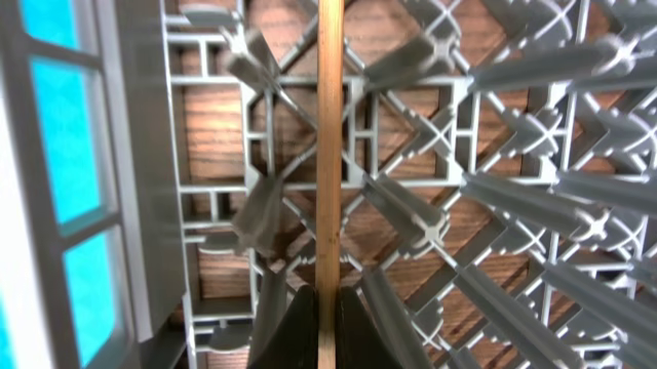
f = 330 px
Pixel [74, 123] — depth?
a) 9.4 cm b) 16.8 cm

b) 16.8 cm

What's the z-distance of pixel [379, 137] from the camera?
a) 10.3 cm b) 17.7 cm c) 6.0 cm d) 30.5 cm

b) 17.7 cm

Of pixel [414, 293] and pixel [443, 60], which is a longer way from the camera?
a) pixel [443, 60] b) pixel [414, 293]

b) pixel [414, 293]

